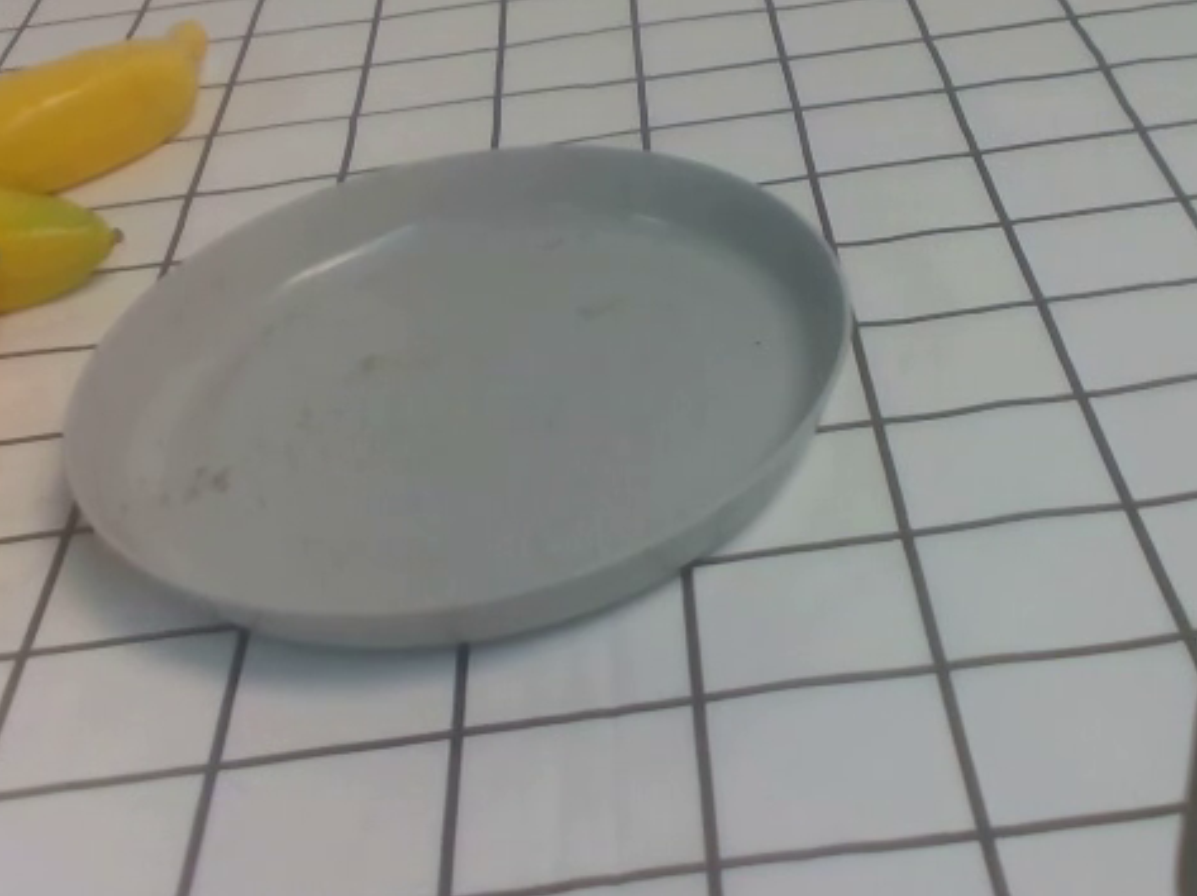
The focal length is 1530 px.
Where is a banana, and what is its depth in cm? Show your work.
Location: (59, 122)
Endpoints: (51, 63), (84, 180)
Size in pixels = √((84 − 51)² + (180 − 63)²) = 122 px
True size ≈ 3.7 cm
Distance = focal length × true size ÷ size in pixels = 1530 × 3.7 ÷ 122 = 46.4 cm
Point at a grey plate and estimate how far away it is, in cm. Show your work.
Location: (454, 401)
Endpoints: (66, 465), (847, 335)
Size in pixels = √((847 − 66)² + (465 − 335)²) = 792 px
True size ≈ 18.7 cm
Distance = focal length × true size ÷ size in pixels = 1530 × 18.7 ÷ 792 = 36.1 cm
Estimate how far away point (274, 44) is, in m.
0.576
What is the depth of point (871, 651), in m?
0.312
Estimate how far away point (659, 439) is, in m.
0.368
